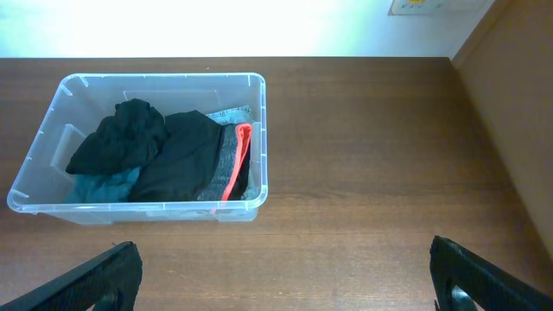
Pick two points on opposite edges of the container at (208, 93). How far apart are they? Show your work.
True size ≈ 38.8 cm
Edges: (29, 149), (266, 148)
Size in pixels = √((266 - 29)² + (149 - 148)²) = 237 px
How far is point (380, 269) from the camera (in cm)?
50.5
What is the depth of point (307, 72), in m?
0.759
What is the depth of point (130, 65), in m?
0.752
